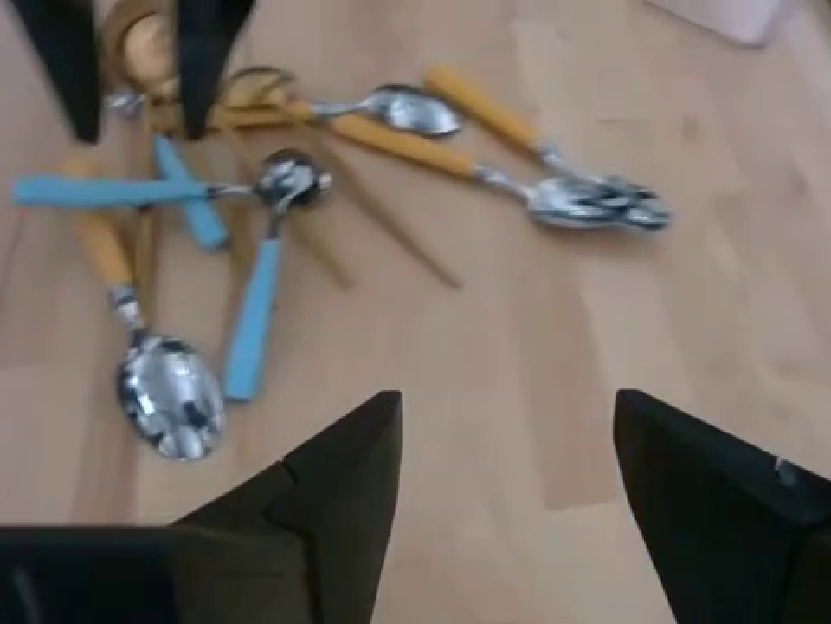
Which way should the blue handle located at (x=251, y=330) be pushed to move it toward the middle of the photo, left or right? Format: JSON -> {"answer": "right"}
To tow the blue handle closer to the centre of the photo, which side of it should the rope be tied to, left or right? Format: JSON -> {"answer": "right"}
